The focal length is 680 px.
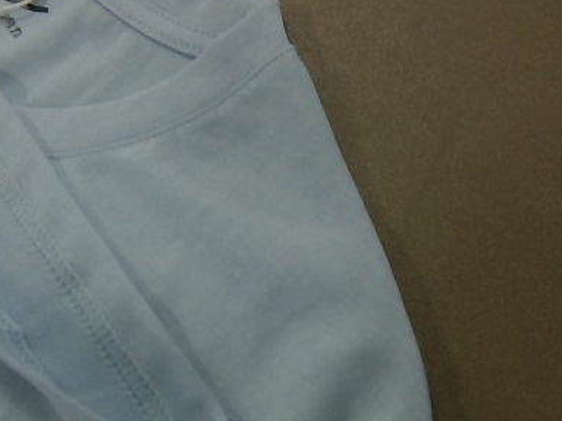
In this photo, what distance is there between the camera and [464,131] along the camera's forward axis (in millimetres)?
191

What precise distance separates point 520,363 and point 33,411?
13.2 centimetres

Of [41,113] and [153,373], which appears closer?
[153,373]

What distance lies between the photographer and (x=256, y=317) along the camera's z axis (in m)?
0.182

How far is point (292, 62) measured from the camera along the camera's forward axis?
0.209 m

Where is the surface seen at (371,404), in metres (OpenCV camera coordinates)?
(0.023, 0.048, 0.167)

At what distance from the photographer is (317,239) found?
18.7cm

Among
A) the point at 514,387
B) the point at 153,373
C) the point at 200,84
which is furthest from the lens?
the point at 200,84

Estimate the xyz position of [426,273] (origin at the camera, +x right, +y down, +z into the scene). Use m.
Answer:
(0.038, 0.017, 0.178)

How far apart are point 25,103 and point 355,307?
13.2cm

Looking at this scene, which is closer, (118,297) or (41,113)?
(118,297)

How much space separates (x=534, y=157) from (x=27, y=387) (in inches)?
6.09

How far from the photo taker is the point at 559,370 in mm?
162

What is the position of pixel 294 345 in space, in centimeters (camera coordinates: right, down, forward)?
(0.3, 3.6, 17.7)

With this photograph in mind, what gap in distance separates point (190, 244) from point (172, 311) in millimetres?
20

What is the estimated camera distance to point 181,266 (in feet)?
0.634

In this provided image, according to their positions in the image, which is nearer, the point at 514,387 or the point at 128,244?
the point at 514,387

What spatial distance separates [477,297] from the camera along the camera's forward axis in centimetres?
17.3

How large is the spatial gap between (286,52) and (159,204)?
0.199 ft

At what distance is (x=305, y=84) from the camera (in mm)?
206

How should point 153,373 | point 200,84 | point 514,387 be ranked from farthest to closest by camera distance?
point 200,84 > point 153,373 > point 514,387

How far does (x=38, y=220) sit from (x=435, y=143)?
4.79 inches

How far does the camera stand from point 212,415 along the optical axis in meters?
0.175
